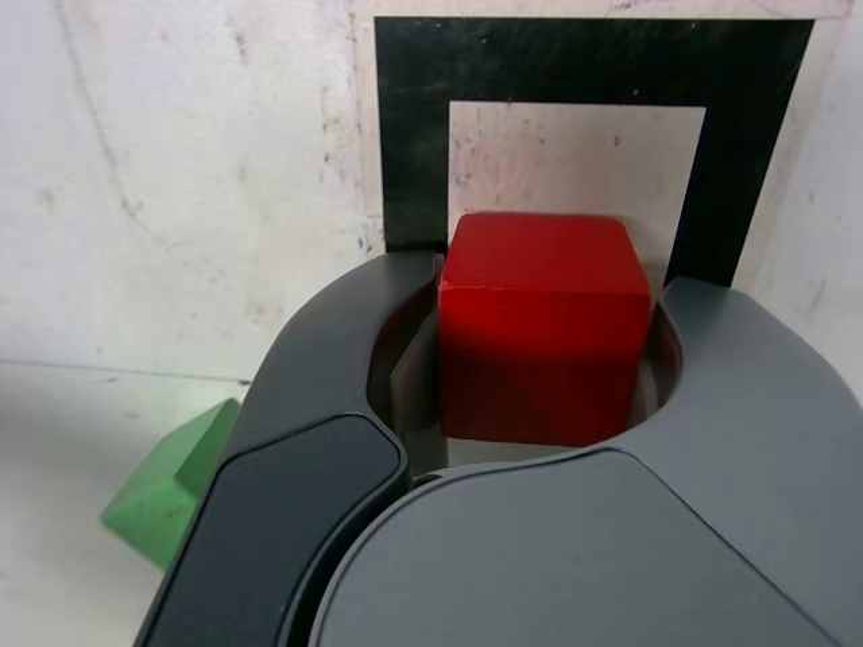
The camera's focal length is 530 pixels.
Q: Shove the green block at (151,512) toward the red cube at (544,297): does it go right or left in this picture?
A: Right
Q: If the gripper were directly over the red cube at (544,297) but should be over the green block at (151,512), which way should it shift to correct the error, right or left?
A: Left
